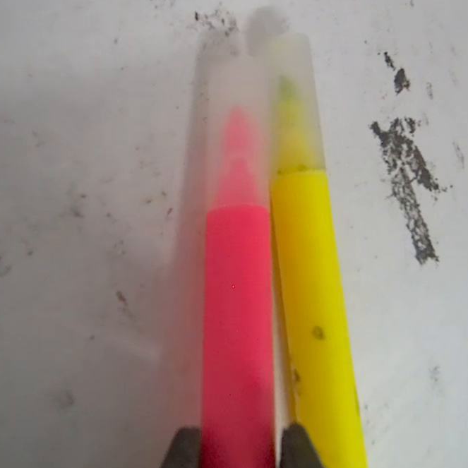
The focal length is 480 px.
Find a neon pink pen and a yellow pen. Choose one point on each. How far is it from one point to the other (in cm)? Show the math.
Neon pink pen: at (236, 310), depth ~ 10.1 cm
Yellow pen: at (313, 274), depth ~ 11.6 cm
Offset in the image plane ~ 1.9 cm
Depth offset = 11.6 - 10.1 = 1.5 cm
Straight-line distance = sqrt(offset in the image plane**2 + depth offset**2) = sqrt(1.9**2 + 1.5**2) = 2.4 cm
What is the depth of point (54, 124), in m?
0.104
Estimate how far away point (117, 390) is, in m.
0.099
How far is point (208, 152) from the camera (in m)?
0.122
